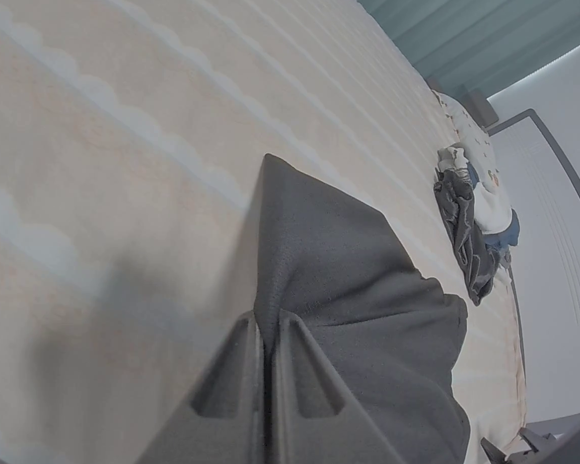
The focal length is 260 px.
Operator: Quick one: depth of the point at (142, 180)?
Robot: Approximately 0.111 meters
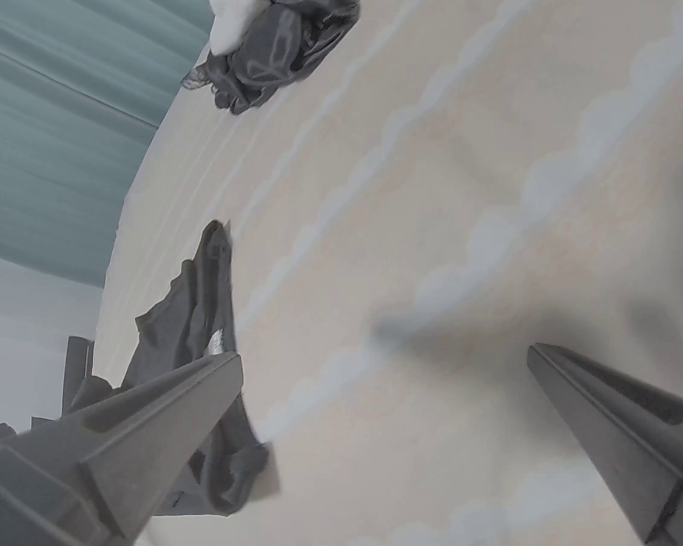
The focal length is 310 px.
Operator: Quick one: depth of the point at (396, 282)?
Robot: Approximately 0.128 meters
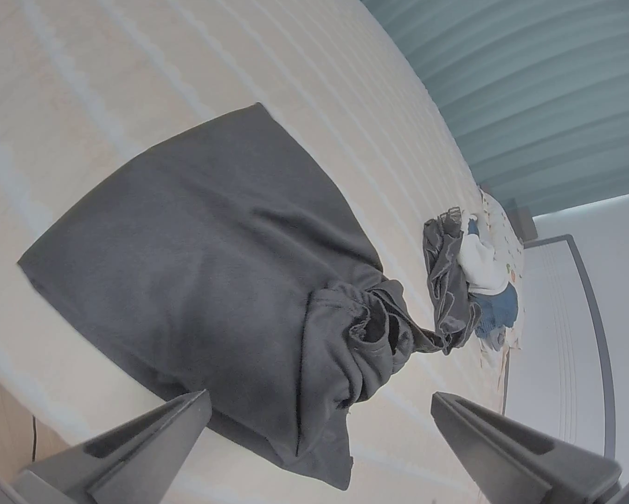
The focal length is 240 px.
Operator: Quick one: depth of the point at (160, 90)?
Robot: Approximately 0.162 meters
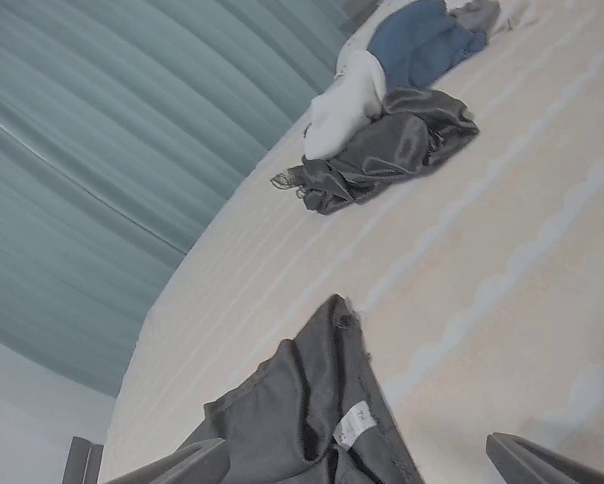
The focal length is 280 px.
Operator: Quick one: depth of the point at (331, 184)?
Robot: Approximately 0.341 meters
